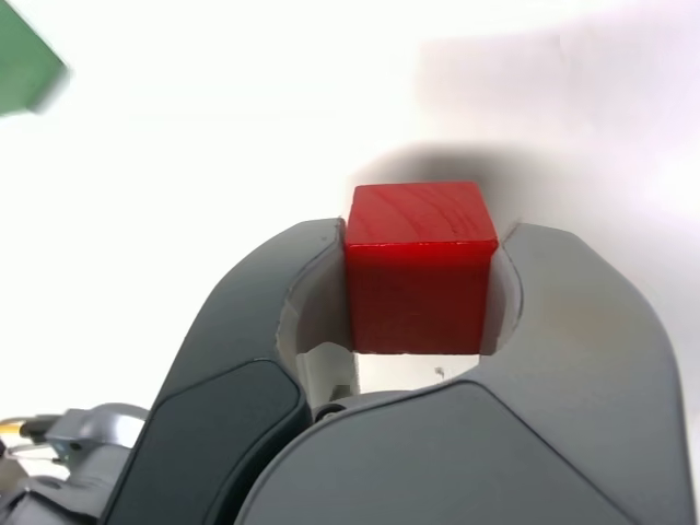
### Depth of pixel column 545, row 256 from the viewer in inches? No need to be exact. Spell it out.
three inches

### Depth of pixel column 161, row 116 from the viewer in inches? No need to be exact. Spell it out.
nine inches

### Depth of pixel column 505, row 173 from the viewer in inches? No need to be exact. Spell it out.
eight inches

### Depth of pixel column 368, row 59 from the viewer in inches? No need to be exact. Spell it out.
eight inches

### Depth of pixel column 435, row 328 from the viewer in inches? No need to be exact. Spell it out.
five inches

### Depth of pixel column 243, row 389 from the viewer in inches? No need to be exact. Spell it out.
three inches

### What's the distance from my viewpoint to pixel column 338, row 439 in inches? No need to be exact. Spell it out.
two inches

